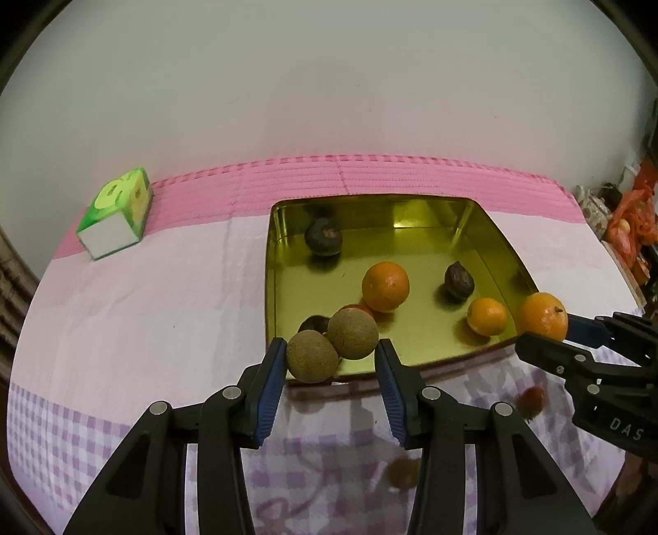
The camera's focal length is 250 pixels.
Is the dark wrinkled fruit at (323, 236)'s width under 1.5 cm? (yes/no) No.
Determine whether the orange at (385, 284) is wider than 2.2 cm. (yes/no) Yes.
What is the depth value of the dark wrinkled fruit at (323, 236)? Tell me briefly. 24.3 cm.
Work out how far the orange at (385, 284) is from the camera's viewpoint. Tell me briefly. Looks like 19.5 cm.
